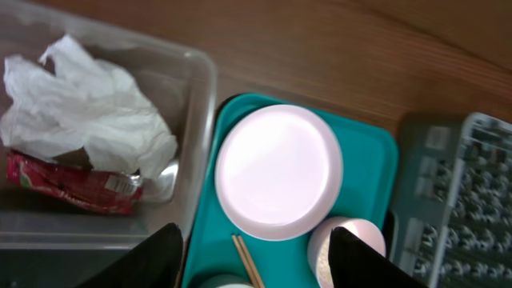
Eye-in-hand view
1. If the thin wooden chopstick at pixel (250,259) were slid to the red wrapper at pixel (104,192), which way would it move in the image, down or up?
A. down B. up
B. up
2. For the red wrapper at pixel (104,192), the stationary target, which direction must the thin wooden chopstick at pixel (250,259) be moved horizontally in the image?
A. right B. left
B. left
